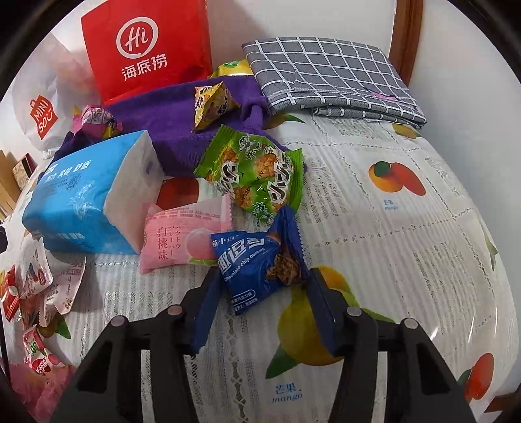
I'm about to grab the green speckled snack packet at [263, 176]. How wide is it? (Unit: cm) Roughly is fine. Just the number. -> 5
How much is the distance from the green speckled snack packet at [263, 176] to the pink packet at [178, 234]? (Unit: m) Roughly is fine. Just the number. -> 0.07
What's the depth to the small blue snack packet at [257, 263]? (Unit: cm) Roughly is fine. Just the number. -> 11
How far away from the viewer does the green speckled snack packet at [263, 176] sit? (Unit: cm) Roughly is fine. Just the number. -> 13
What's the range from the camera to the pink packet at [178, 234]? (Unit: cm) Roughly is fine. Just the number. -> 12
